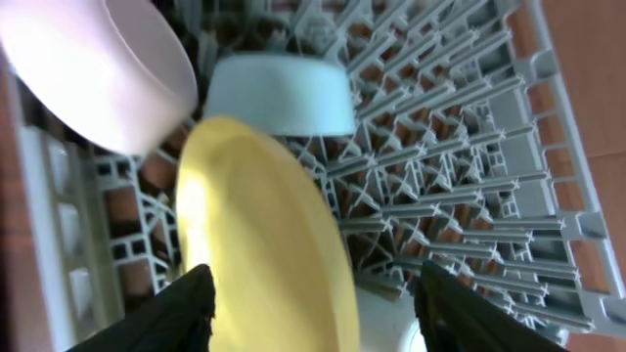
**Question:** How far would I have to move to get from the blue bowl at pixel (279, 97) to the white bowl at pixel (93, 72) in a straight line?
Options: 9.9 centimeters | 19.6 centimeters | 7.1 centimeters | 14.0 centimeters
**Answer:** 9.9 centimeters

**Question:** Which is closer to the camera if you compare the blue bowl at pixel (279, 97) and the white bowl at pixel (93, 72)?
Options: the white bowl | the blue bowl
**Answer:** the white bowl

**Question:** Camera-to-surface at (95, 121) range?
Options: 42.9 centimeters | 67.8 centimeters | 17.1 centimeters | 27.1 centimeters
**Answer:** 17.1 centimeters

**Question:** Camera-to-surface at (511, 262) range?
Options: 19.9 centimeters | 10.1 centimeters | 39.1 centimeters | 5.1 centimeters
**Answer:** 39.1 centimeters

